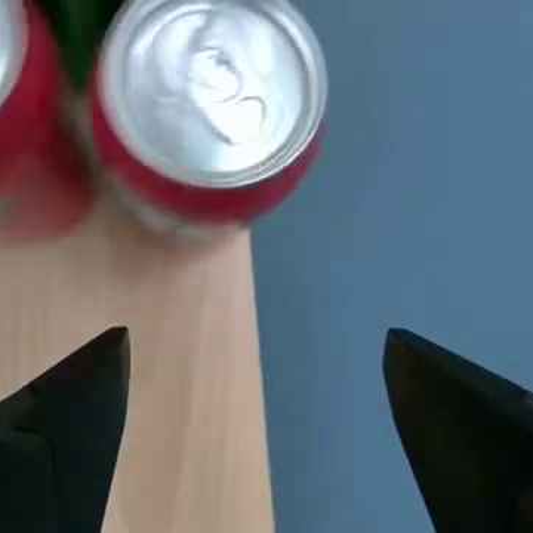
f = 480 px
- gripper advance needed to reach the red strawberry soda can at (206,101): 0.023 metres
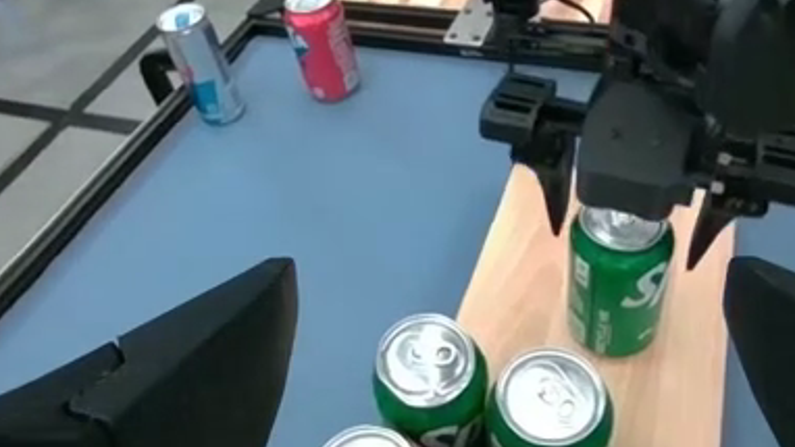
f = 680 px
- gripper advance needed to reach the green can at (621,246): 0.271 metres
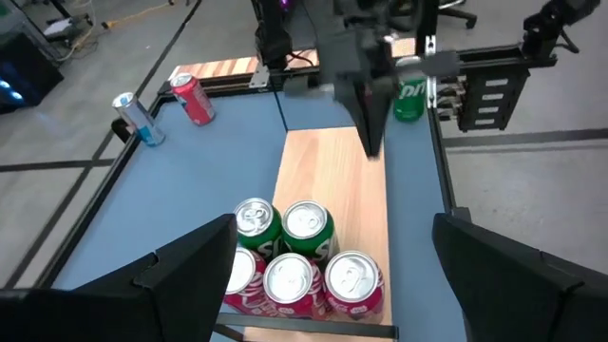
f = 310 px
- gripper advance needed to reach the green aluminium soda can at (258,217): 0.236 metres
